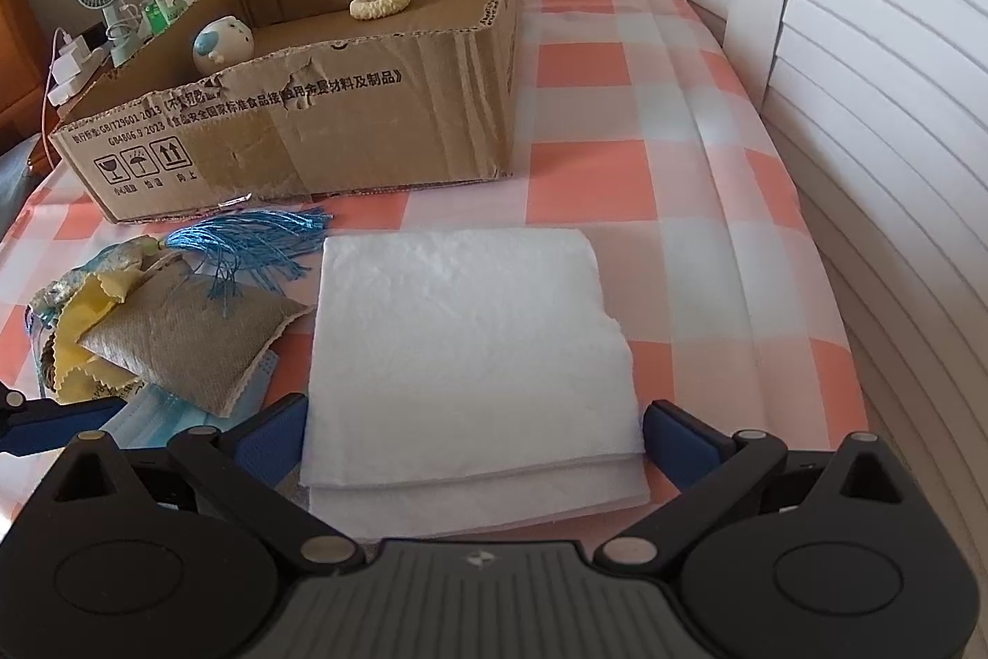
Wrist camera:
Rotating the image by a half turn, which half holds the blue tassel, left or right?
A. right
B. left

A

Pushing it away from the image centre, which direction does the round blue-white toy go: left or right?
A. left
B. right

A

Of the two upright gridlines in a rule-of-thirds overlay, which one, left or right, is more distant from the round blue-white toy?
A. right
B. left

A

